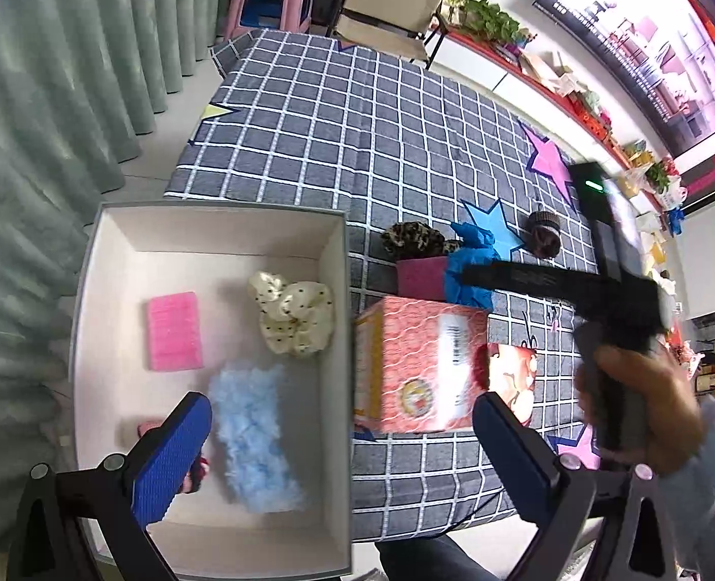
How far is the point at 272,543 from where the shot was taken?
19.7 centimetres

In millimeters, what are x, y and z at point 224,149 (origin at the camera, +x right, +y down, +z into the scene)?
(-158, -173, 325)

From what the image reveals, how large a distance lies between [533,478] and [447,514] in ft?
1.01

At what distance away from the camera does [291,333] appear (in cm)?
26.3

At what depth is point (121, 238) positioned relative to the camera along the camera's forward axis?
8.78 inches

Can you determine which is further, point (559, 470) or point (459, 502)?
point (459, 502)

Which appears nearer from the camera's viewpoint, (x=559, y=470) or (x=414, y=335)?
(x=559, y=470)

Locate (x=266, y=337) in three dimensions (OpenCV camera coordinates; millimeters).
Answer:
(-81, 42, 266)

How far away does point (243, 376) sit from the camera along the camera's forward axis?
0.748ft

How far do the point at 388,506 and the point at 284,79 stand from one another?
1.894 feet

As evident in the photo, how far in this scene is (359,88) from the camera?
16.71 inches

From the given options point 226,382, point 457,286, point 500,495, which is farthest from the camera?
point 500,495

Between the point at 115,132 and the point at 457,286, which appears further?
the point at 115,132

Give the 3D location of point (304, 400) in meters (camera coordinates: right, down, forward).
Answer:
(-0.050, 0.104, 0.279)

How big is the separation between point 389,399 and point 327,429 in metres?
0.12

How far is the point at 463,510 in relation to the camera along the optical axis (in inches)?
11.38

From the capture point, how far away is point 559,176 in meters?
0.55

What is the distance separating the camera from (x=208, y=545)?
0.17m

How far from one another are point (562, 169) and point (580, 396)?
24.33 inches

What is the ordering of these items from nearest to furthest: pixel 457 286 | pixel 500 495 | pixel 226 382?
1. pixel 226 382
2. pixel 457 286
3. pixel 500 495

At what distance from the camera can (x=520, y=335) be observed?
39.2 cm

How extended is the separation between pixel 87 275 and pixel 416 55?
55.00 inches

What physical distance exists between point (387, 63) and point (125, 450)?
678 millimetres
